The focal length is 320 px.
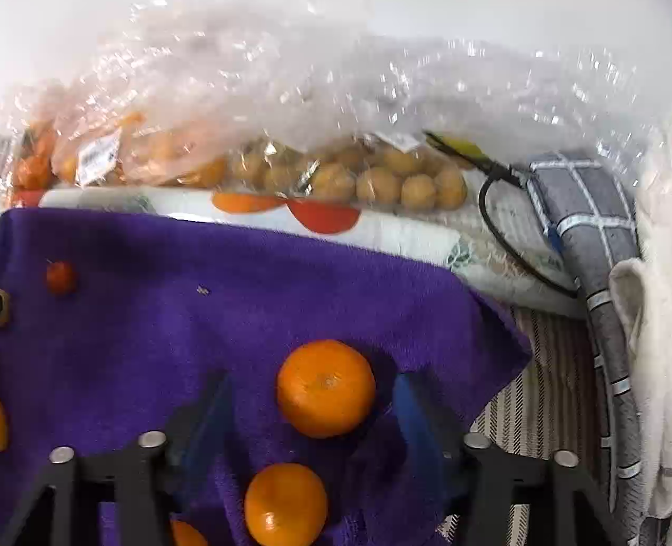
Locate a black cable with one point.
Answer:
(492, 230)

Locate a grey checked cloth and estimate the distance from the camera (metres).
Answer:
(587, 208), 0.138 metres

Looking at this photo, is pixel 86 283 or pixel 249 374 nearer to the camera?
pixel 249 374

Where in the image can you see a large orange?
(327, 387)

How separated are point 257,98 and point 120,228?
11.1 centimetres

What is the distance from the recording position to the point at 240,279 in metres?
0.15

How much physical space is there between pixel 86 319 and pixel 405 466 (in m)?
0.18

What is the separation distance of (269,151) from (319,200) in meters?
0.05

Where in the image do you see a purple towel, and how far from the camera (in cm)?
(203, 335), 14.7 cm

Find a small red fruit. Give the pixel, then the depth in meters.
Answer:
(61, 277), 0.148 meters

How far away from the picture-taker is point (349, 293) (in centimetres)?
14.1

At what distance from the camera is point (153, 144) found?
188 mm

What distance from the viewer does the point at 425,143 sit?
194mm

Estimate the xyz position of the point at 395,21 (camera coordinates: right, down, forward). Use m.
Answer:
(0.034, -0.136, 0.134)

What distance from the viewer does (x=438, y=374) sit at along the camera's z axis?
0.381ft

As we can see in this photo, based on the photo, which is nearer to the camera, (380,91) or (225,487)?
(225,487)

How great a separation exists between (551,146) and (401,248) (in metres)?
0.12

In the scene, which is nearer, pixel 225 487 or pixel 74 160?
pixel 225 487

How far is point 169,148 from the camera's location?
18.6 cm

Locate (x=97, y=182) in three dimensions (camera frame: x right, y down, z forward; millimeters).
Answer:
(-179, -72, 191)

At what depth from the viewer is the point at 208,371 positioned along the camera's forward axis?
0.14 metres

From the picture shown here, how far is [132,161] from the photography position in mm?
187
